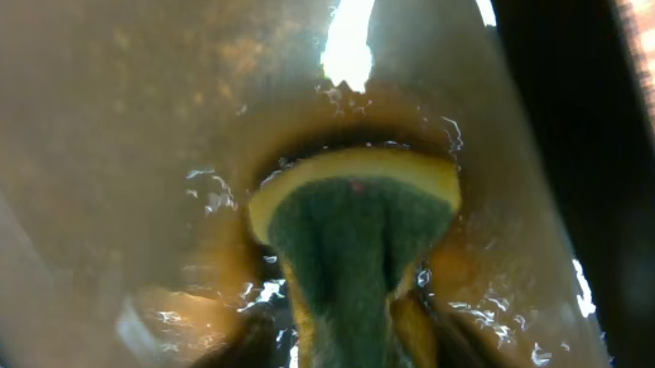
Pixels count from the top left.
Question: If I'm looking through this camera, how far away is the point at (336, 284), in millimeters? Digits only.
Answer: 92

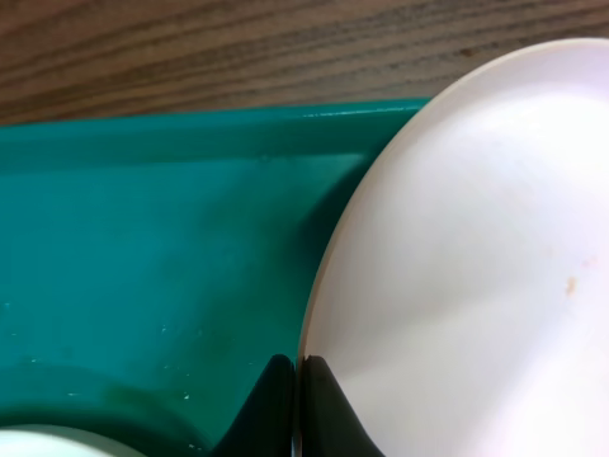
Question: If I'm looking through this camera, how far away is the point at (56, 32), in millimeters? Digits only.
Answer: 163

